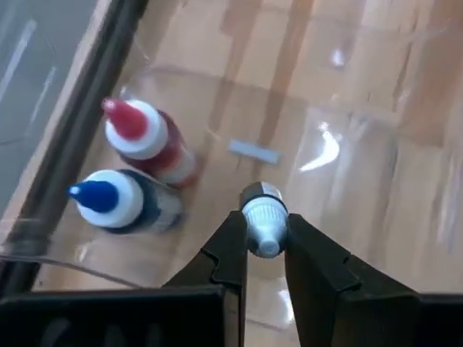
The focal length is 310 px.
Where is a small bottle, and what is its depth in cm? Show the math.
Location: (125, 203)
Opposite edges: (125, 170), (125, 232)
Apparent size = 232 - 170 = 62 px
Real size ~ 3.1 cm
Distance from the camera = focal length * real size / apparent size = 310 * 3.1 / 62 = 15.5 cm
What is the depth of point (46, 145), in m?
0.249
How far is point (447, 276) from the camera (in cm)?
23.2
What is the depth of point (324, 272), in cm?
6.7
